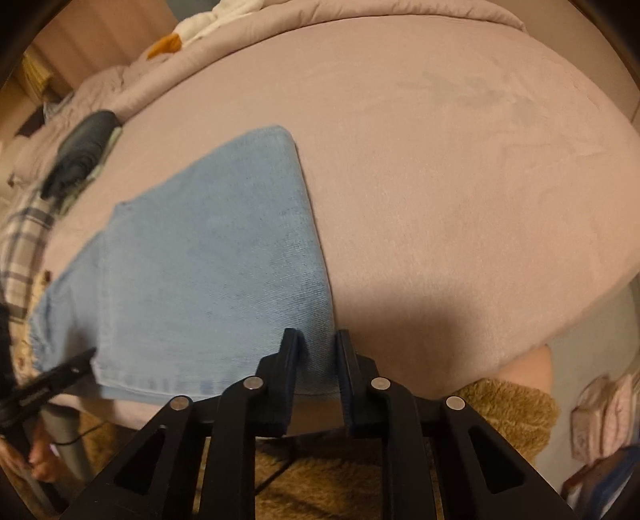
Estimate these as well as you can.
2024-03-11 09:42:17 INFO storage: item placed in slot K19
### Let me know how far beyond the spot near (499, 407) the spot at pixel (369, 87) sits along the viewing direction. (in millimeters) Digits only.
97

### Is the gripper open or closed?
The gripper in the middle looks slightly open, with a gap between its jaws.

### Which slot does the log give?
Slot K19

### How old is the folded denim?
I can't tell its age from the photo.

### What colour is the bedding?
The bedding is pale pink.

